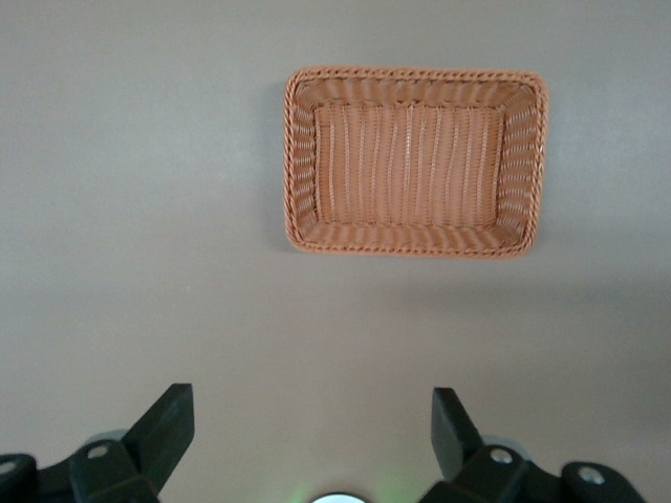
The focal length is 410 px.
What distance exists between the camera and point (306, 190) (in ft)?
1.915

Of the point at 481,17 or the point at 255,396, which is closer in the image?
the point at 481,17

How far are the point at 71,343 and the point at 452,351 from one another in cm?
62.3

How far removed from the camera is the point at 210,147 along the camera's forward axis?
0.603 metres

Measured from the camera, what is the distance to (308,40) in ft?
1.878

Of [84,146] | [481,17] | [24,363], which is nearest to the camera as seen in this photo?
[481,17]

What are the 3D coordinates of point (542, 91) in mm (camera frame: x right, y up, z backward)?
(261, 211, -517)

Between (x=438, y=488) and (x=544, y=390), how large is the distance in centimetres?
66.9

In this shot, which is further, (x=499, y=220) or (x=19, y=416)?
(x=19, y=416)

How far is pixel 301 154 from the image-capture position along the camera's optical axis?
0.565 meters

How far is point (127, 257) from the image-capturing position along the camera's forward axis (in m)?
0.637

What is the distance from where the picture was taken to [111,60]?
1.919 feet

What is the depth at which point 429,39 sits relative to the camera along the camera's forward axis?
56.8 centimetres

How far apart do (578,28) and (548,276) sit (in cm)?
35.3

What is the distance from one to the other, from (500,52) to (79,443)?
3.029 ft

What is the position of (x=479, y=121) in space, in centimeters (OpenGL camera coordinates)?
(20.2, 19.4, -58.1)

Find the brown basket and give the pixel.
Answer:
(414,75)

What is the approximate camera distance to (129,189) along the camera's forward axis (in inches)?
24.32
